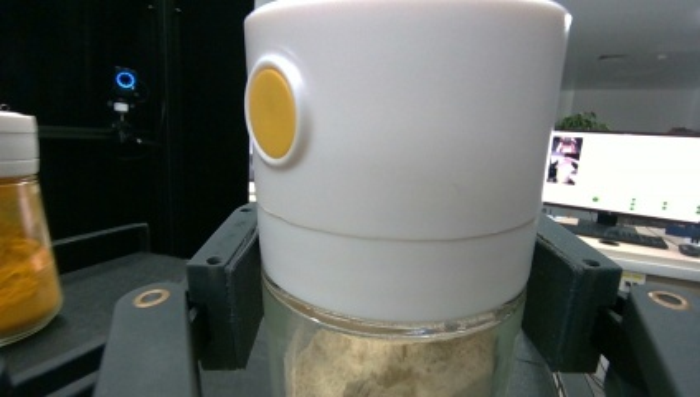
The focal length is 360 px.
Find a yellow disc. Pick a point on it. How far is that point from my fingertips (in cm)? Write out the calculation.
Where the fingertips would meet: at (378, 219), depth ≈ 11.2 cm
Yellow disc: at (271, 98), depth ≈ 5.8 cm
Ahead = object depth − fingertip depth = 5.8 − 11.2 = -5.4 cm
Right of the fingertips ≈ -2.2 cm
Down from the fingertips ≈ -2.3 cm
Total distance = √(ahead² + right² + down²) = √((-5.4)² + (-2.2)² + (-2.3)²) = 6.3 cm
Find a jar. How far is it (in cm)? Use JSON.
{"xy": [30, 285], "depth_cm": 20.6}
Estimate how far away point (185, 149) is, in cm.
135.9
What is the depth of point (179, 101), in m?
1.334
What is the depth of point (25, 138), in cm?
20.0
